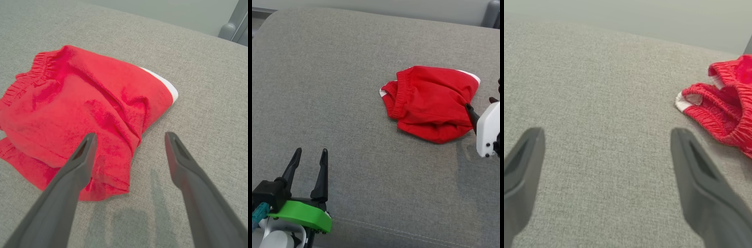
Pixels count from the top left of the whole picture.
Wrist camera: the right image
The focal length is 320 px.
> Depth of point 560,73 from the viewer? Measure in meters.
0.332 m
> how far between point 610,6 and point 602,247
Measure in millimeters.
663 mm
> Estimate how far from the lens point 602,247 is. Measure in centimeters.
19.6 cm
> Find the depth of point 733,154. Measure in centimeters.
28.1 cm
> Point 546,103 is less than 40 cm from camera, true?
yes
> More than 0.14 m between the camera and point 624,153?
yes
